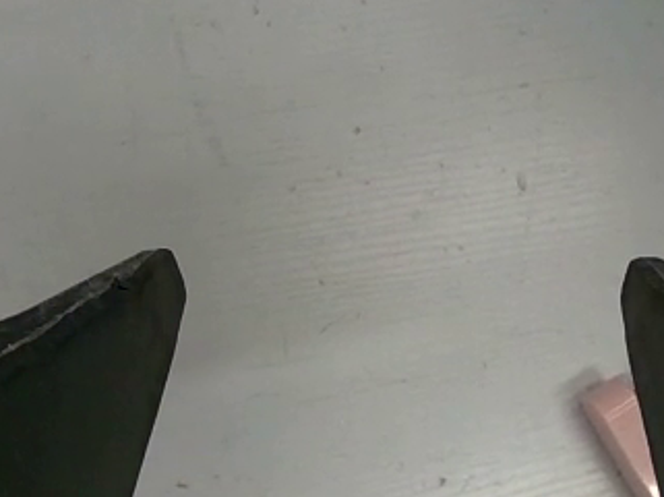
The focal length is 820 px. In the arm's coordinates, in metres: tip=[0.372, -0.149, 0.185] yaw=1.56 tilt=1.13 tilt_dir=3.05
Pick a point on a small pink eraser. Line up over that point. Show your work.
Small pink eraser: pixel (611, 402)
Spot straight below the gripper: (338, 324)
Gap right in the image ≈ 0.100 m
Gap up in the image ≈ -0.028 m
Image right, in the arm's axes = (cos(yaw), sin(yaw)) = (cos(1.56), sin(1.56)) = (0.011, 1.000)
Image up, in the arm's axes = (-sin(yaw), cos(yaw)) = (-1.000, 0.011)
Move = gap right × image right + gap up × image up = 0.100 × (0.011, 1.000) + (-0.028) × (-1.000, 0.011) = (0.029, 0.100) m
New position = tip + move = (0.372, -0.149) + (0.029, 0.100) = (0.401, -0.049) m
Length of the move = √(0.029² + 0.100²) = 0.104 m
Already lined up (within 0.02 m)? 0.104 ≥ 0.02, so no
